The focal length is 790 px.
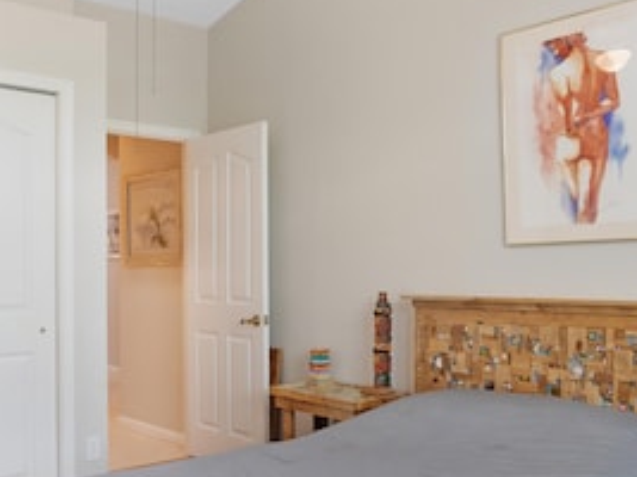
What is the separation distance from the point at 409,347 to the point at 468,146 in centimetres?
101

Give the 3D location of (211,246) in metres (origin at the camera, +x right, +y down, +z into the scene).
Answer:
(-0.65, 0.06, 4.87)

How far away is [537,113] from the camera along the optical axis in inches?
130

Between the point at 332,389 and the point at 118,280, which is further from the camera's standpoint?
the point at 118,280

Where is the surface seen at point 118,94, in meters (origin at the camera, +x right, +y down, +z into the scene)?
(-1.18, -0.85, 4.81)

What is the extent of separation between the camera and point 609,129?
307 cm

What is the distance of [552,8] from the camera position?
3.30m

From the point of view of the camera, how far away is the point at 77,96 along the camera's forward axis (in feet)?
13.1

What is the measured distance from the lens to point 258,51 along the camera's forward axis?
4840 mm

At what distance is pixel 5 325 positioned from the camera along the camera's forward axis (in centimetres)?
373

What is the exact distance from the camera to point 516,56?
340 centimetres

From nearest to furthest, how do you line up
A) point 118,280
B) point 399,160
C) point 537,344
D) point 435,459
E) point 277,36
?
point 435,459, point 537,344, point 399,160, point 277,36, point 118,280

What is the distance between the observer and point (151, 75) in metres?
4.98

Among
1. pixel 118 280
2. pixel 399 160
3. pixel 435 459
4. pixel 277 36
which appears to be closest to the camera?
pixel 435 459

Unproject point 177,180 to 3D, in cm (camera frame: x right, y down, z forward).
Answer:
(-96, -39, 554)

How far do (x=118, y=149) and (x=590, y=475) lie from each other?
5323mm

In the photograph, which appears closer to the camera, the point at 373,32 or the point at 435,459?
the point at 435,459

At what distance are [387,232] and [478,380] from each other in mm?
952

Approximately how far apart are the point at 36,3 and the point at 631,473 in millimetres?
3693

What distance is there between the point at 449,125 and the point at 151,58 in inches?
85.1

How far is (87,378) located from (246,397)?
36.1 inches

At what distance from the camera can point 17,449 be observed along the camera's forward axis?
3759 mm

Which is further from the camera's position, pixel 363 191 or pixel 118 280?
pixel 118 280
